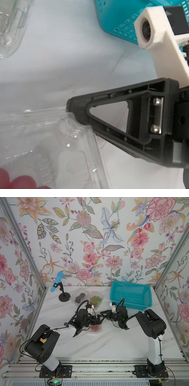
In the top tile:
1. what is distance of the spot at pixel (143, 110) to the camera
5.4in.
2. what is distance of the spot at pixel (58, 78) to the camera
8.8in.
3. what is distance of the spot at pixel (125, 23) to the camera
10.5in.
